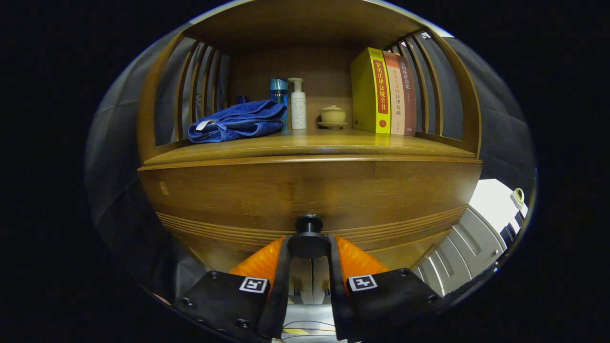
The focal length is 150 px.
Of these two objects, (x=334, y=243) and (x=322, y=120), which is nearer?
(x=334, y=243)

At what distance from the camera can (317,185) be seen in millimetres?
143

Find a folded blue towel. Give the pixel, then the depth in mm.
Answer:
(238,121), 227 mm

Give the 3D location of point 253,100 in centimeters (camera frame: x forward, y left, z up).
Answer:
(47.2, 20.5, 30.5)

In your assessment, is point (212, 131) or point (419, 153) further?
point (212, 131)

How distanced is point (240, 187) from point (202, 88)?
410 millimetres

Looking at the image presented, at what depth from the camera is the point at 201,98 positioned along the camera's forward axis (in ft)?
0.98

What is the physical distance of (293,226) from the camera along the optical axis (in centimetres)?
16.0

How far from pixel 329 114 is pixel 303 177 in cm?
34.8

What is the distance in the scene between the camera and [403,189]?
0.15 meters

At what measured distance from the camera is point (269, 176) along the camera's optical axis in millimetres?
140

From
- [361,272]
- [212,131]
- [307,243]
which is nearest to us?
[361,272]

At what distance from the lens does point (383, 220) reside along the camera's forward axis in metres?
0.16

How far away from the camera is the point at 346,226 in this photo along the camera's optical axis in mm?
161

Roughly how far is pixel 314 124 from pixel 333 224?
0.42m

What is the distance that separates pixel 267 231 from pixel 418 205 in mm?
190

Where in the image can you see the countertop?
[309,145]

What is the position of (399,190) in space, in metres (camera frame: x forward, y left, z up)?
(0.147, -0.098, -0.022)

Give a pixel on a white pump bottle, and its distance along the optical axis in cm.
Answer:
(298, 104), 44.4 cm

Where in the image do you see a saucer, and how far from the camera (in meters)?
(333,125), 0.420 meters

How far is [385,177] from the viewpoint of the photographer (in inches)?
5.57

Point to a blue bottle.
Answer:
[279, 92]
